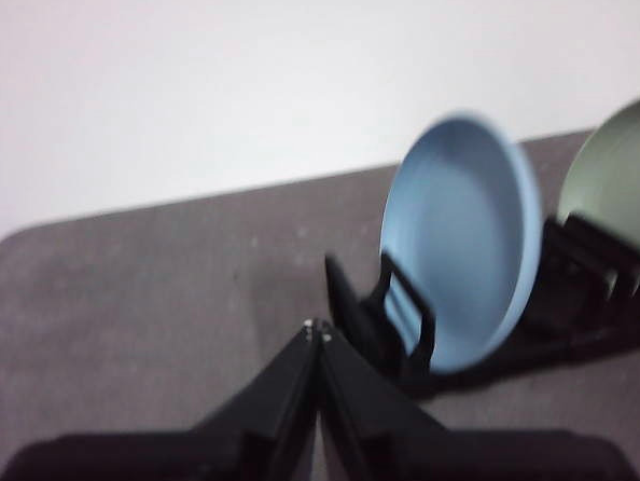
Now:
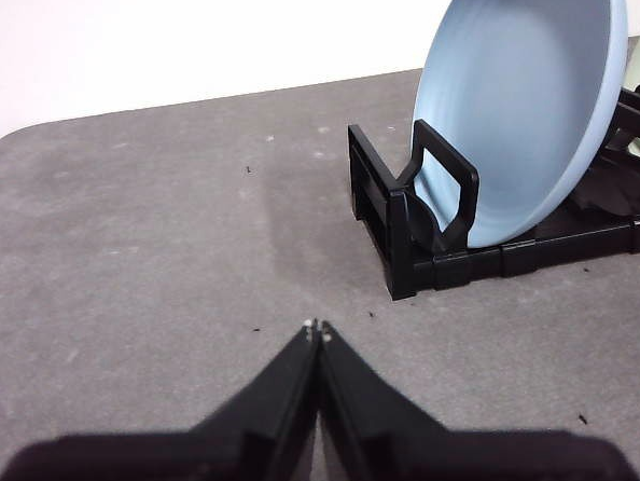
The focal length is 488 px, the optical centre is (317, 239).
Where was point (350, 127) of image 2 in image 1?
[327, 255]
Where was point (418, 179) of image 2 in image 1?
[387, 297]
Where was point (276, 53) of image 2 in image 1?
[258, 155]
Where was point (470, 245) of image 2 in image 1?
[432, 371]
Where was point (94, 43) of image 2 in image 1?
[90, 152]
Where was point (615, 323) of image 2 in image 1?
hidden
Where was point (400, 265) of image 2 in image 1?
hidden
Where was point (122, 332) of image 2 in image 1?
hidden
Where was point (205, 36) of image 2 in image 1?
[193, 142]
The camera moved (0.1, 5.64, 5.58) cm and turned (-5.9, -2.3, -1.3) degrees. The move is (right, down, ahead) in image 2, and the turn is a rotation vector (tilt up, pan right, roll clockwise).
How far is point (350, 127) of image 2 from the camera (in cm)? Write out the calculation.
In image 1: (327, 255)
Lens distortion: small
With the camera's turn undone = (327, 255) rotated by (5.9, 2.3, 1.3) degrees = (347, 205)
Shift in y = 205 - 127 = 78 px
Pixels from centre = 205 - 239 = -34 px
Depth = (focal length × move down - pixels from centre × move ahead) / shift = (488 × 5.64 - (-34) × 5.58) / 78 = (2752.32 - (-189.72)) / 78 = 2942.04 / 78 = 37.7 cm
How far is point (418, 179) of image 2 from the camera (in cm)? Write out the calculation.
In image 1: (387, 297)
Lens distortion: small
With the camera's turn undone = (387, 297) rotated by (5.9, 2.3, 1.3) degrees = (406, 248)
Shift in y = 248 - 179 = 69 px
Pixels from centre = 248 - 239 = 9 px
Depth = (focal length × move down - pixels from centre × move ahead) / shift = (488 × 5.64 - 9 × 5.58) / 69 = (2752.32 - 50.22) / 69 = 2702.1 / 69 = 39.2 cm
